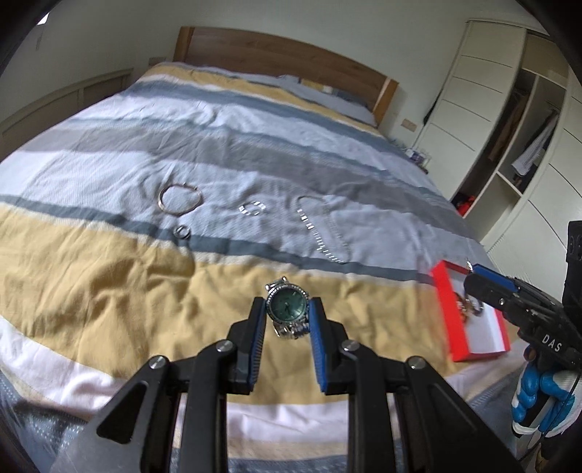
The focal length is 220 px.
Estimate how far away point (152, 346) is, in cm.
16.1
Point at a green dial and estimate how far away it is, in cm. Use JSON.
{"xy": [287, 309], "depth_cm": 12.0}
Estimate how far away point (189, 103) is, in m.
0.694
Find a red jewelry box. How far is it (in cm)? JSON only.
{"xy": [446, 302], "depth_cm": 32.2}
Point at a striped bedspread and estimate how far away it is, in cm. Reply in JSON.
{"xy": [109, 275], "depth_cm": 18.1}
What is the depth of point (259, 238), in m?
0.301
